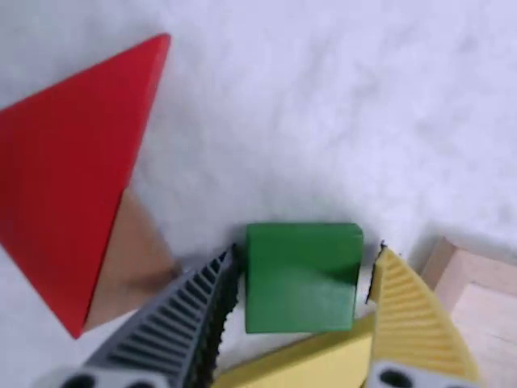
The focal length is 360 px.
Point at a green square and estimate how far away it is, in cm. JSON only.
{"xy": [304, 266], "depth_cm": 10.8}
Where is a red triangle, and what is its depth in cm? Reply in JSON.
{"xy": [70, 139], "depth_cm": 9.3}
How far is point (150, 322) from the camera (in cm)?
8.9
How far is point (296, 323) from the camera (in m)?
0.114
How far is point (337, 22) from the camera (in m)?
0.098
